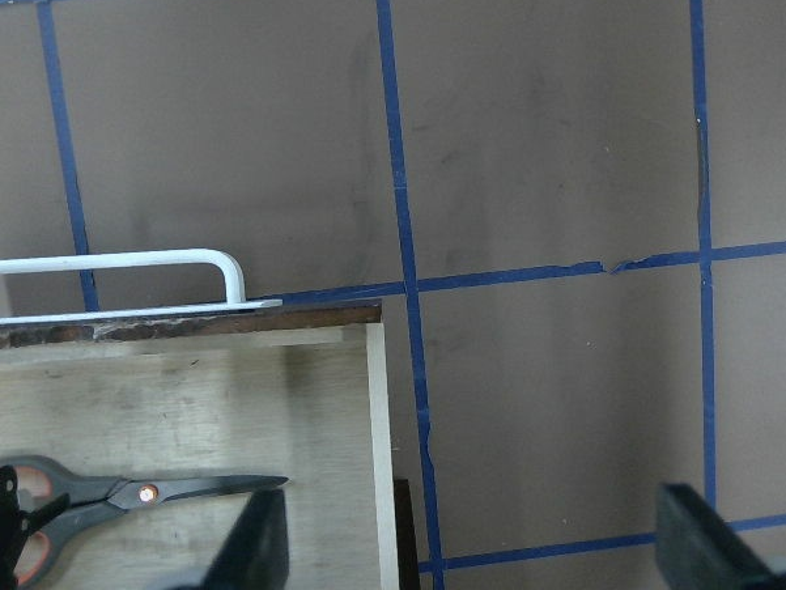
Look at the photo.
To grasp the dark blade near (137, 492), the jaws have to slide left.
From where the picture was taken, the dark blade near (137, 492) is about 0.358 metres away.
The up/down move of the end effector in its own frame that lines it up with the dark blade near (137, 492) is 0.088 metres down.
